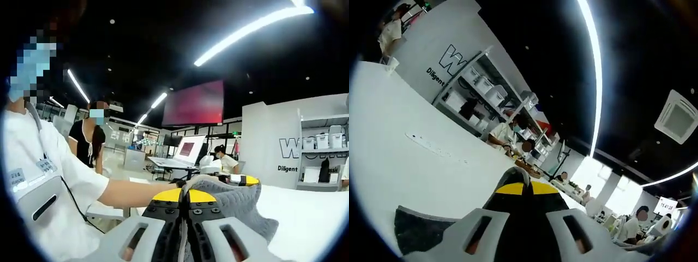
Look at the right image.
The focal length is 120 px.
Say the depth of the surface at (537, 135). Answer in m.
roughly 4.110 m

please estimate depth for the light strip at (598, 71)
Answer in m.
roughly 1.338 m

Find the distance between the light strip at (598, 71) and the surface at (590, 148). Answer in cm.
roughly 400.7 cm

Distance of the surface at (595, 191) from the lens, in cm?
roughly 422.8 cm

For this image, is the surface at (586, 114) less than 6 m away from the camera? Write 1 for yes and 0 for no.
1

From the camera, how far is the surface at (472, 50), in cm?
roughly 185.9 cm

